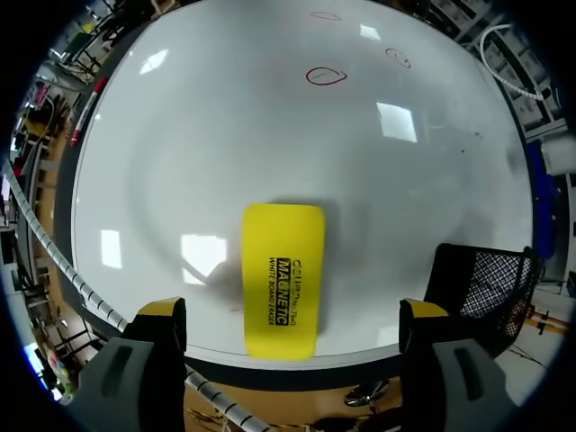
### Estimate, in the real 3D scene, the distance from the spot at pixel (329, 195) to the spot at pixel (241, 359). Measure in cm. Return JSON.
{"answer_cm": 16.4}

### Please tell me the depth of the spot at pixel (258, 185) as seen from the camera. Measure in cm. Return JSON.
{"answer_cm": 13.8}

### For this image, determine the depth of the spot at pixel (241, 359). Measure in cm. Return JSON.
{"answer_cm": 13.5}

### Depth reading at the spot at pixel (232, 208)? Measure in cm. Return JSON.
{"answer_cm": 13.7}

